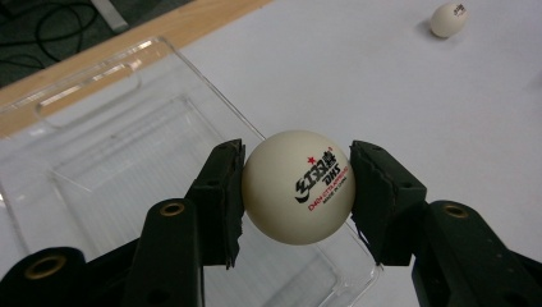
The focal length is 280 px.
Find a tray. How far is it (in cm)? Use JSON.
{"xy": [111, 134], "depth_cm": 28.4}
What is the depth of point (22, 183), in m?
0.26
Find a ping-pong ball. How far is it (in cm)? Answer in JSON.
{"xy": [298, 182], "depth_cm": 8.2}
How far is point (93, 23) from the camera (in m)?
1.30
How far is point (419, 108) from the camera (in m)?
0.31
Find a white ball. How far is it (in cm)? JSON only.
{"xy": [450, 15], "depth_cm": 33.6}
